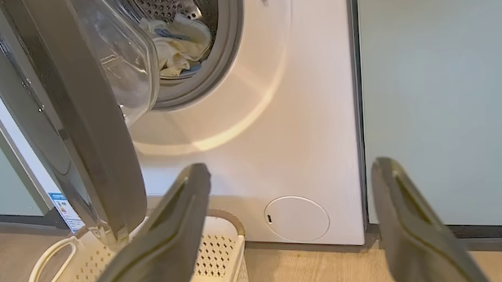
Can I get the width of the round hatch at (x=296, y=218)? [centimeters] Answer in JSON. Answer: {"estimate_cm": 11.2}
How far from the camera would you say the clothes at (x=175, y=45) is? [centimeters] Answer in JSON. Answer: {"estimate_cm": 58.5}
What depth does the camera see the round hatch at (x=296, y=218) at? [centimeters] Answer in JSON. Answer: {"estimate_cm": 69.3}
